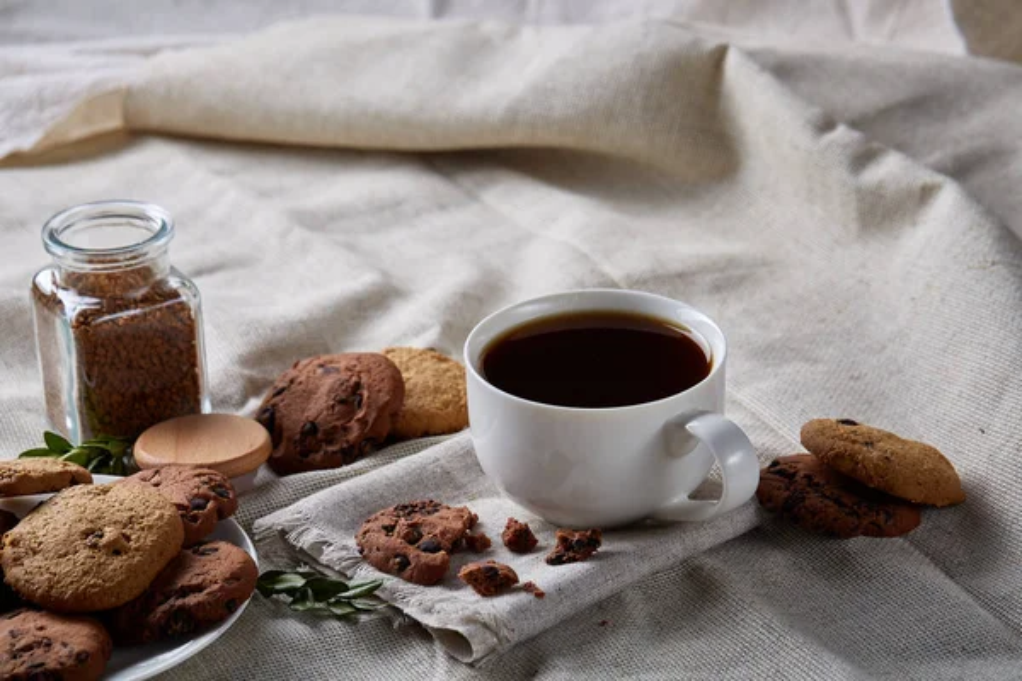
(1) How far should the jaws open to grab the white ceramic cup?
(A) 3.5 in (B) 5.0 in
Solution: A
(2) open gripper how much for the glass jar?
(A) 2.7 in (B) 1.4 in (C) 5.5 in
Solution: A
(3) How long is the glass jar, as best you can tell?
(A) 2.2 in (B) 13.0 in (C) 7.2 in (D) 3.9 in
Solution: D
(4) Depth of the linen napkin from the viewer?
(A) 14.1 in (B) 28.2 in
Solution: B
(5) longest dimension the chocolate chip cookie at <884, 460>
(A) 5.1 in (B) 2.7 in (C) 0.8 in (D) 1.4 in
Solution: B
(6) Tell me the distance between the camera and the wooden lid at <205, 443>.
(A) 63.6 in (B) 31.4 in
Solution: B
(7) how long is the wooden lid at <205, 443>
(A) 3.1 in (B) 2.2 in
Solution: B
